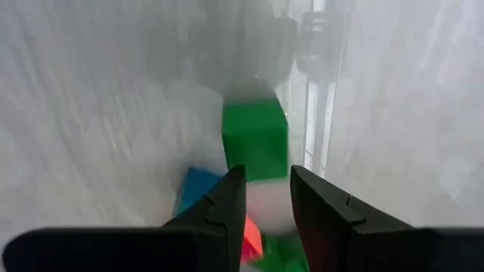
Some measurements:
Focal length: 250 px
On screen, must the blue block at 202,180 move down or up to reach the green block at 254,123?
up

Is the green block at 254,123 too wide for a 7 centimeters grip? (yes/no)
no

